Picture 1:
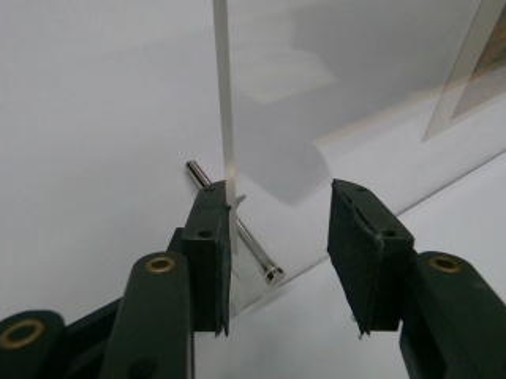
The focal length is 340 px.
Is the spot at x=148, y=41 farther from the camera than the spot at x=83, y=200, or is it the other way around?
The spot at x=148, y=41
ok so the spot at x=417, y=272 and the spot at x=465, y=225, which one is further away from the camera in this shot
The spot at x=465, y=225
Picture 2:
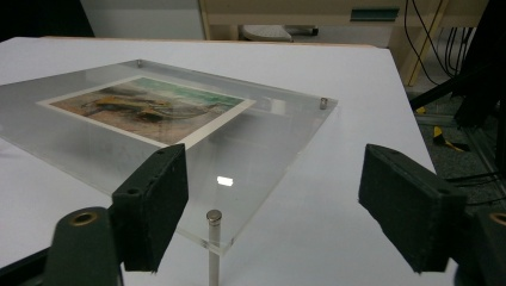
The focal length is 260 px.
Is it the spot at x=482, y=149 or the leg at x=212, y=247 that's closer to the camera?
The leg at x=212, y=247
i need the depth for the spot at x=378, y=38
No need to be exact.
188 cm
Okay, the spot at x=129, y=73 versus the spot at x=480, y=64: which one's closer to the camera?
The spot at x=129, y=73
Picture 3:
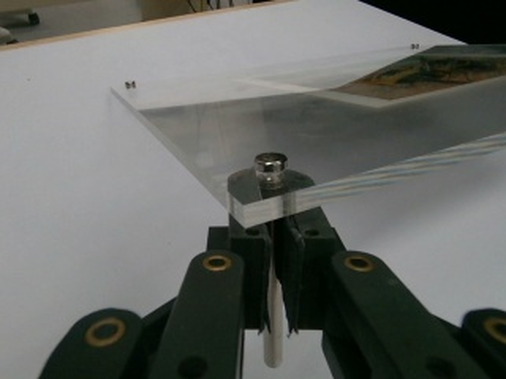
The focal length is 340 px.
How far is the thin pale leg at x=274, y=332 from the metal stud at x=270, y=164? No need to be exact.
5 cm
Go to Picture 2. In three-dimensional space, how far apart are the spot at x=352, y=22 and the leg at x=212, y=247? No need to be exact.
145 cm
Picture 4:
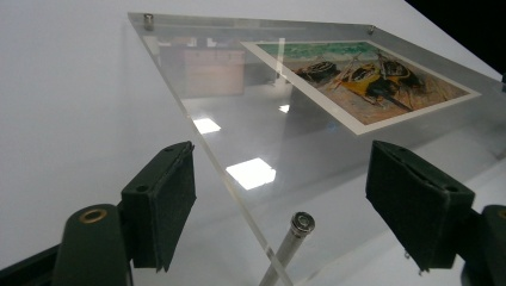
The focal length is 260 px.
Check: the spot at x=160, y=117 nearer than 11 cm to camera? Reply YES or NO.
NO
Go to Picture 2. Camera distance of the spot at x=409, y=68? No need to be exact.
141 cm
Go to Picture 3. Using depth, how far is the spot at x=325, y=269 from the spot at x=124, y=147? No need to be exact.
18 cm
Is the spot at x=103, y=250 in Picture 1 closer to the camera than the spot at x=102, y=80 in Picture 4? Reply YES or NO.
YES
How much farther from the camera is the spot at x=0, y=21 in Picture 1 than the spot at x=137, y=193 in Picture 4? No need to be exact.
14 cm
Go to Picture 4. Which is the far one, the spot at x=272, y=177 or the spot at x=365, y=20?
The spot at x=365, y=20
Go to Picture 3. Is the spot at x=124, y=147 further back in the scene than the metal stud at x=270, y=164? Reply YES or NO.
YES
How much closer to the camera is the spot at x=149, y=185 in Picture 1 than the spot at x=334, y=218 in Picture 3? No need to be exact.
5 cm
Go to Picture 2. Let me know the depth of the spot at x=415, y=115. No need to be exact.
126 cm
